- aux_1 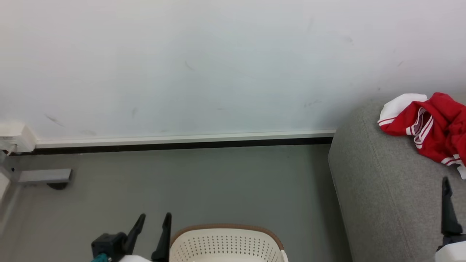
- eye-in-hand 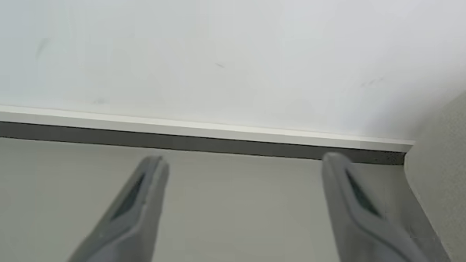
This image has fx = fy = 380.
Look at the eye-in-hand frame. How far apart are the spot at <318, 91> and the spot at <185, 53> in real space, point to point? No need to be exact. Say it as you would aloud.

Two hundred fifty-three millimetres

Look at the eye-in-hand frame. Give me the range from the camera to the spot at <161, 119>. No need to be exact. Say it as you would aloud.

Seven hundred four millimetres

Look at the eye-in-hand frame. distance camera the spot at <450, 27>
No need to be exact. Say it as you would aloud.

Six hundred thirty-eight millimetres

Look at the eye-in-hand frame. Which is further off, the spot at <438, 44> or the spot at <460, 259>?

The spot at <438, 44>

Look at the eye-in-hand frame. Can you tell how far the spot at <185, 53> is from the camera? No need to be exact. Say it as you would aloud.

Six hundred nineteen millimetres

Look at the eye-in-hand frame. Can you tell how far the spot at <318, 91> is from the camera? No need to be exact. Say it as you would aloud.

Seven hundred one millimetres

